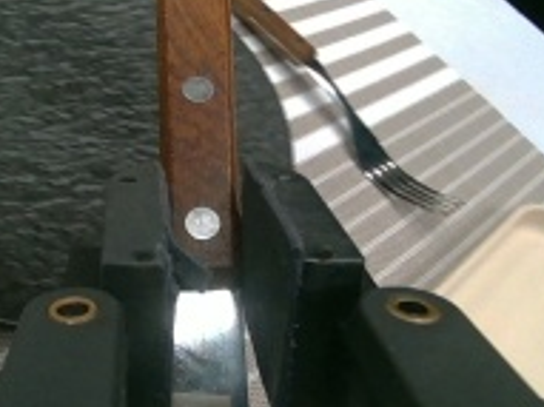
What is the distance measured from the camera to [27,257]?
18.9 centimetres

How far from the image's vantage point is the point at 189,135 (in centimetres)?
10.1

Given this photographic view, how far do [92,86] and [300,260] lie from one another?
0.204m

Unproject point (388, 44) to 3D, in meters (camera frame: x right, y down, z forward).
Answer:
(0.070, -0.100, 0.411)

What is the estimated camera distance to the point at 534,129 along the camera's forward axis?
42.6 centimetres

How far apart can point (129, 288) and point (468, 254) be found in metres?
0.273

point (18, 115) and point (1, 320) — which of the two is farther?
point (18, 115)

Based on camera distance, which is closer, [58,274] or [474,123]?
[58,274]

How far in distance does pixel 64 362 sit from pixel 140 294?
0.055 ft

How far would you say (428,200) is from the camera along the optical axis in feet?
1.094

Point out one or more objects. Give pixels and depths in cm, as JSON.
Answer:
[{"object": "wooden-handled table knife", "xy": [192, 66], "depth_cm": 10.5}]

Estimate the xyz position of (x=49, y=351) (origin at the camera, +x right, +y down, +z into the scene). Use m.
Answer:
(-0.022, 0.015, 0.060)

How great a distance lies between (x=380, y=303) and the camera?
7.6 cm

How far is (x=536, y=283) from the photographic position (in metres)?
0.331

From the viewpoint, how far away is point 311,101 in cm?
33.9

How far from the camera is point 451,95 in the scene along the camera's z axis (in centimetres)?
40.6

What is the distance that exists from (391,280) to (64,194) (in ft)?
0.488

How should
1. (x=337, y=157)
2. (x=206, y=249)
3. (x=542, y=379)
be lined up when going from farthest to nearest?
(x=337, y=157) > (x=542, y=379) > (x=206, y=249)
